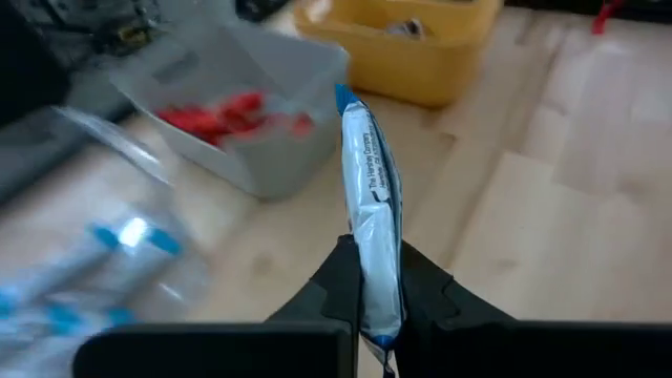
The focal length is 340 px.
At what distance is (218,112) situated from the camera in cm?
32.4

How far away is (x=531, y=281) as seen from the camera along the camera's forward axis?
0.232 m

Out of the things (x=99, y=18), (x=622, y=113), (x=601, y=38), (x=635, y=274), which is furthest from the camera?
(x=99, y=18)

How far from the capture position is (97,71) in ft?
7.744

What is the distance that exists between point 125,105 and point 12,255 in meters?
0.198

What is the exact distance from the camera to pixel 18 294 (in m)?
0.258

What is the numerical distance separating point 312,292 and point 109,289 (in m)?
0.258

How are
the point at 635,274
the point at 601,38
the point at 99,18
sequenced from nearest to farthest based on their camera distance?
1. the point at 635,274
2. the point at 601,38
3. the point at 99,18

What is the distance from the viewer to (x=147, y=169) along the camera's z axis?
356 millimetres

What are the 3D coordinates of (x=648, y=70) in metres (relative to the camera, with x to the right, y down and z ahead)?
(0.323, -0.126, 0.351)

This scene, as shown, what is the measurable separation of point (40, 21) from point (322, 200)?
3.644 m

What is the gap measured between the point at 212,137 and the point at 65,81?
8.674ft

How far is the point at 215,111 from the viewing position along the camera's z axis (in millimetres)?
326

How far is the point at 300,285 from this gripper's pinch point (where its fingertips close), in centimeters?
15.7

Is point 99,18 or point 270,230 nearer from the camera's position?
point 270,230

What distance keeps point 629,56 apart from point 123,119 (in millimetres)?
588

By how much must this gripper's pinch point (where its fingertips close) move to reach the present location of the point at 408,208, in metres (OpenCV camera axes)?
(0.048, -0.005, 0.174)

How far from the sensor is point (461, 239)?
25.9cm

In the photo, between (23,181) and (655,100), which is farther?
(23,181)

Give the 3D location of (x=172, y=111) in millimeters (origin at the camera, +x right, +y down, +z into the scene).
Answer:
(-176, -85, 358)

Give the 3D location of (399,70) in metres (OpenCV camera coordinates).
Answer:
(0.059, -0.118, 0.332)

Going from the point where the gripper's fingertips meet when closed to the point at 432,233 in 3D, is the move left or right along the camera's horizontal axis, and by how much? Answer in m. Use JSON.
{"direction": "right", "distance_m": 0.063}

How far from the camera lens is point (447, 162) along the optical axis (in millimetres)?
309

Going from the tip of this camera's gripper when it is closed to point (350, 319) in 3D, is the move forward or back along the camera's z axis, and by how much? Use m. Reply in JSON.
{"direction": "back", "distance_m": 0.051}

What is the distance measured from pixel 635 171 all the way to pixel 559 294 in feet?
0.456

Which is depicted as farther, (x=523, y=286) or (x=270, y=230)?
(x=270, y=230)

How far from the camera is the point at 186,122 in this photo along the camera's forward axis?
0.323 m
